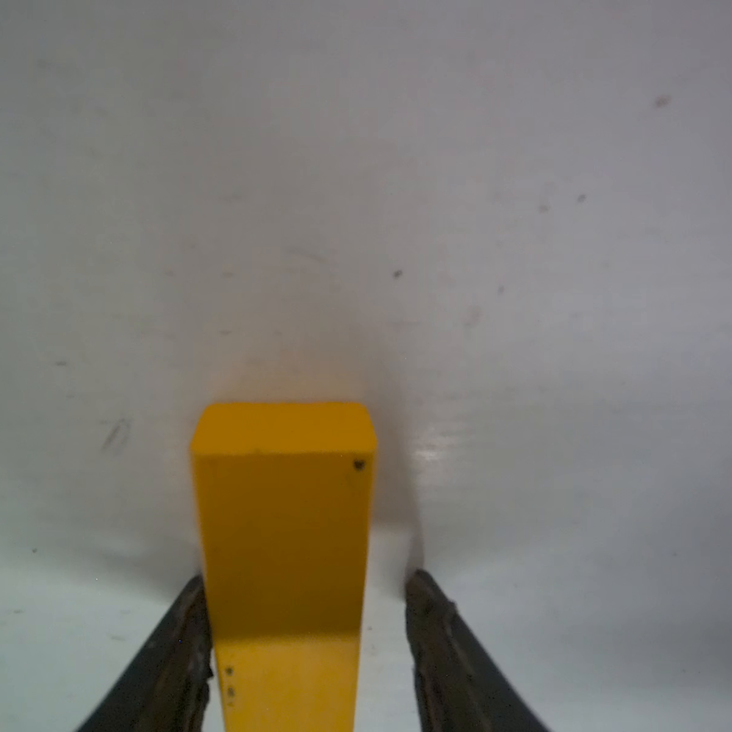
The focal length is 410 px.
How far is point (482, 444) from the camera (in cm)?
8.1
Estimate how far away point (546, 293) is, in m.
0.07
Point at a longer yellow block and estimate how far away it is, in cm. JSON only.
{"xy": [280, 459], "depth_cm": 6.4}
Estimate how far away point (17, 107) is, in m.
0.06
